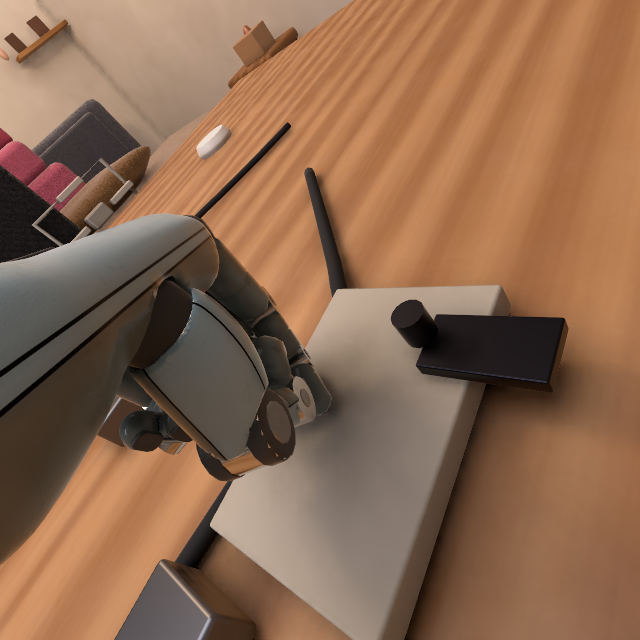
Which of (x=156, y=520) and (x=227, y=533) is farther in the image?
(x=156, y=520)

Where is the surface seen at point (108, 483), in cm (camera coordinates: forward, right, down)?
(33.4, -17.5, 13.5)

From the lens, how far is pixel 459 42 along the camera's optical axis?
46.9cm

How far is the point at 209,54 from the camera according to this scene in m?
2.772

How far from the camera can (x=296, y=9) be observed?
225.3cm

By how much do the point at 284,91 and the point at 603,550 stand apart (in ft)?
3.115

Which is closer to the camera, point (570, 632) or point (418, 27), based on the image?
point (570, 632)

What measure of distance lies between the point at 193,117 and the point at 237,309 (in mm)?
3748

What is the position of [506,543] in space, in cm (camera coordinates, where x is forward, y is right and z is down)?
(15.0, 6.9, 8.3)

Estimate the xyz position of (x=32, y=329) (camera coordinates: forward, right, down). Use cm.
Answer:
(6.3, -4.4, 0.1)

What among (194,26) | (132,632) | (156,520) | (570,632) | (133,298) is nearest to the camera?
(133,298)

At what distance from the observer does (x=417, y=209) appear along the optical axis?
12.38 inches

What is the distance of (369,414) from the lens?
194 millimetres

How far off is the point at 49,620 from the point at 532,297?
36.8cm

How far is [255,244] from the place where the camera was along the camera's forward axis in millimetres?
459

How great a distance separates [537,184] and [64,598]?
41.8 cm

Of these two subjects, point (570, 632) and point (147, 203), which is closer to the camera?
point (570, 632)

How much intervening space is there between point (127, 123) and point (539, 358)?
4.216 meters

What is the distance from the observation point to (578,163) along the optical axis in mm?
245

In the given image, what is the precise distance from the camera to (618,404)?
0.156m

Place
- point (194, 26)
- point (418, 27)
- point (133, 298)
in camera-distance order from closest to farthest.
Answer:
point (133, 298)
point (418, 27)
point (194, 26)

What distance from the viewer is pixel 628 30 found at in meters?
0.296

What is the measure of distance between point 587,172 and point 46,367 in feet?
0.919
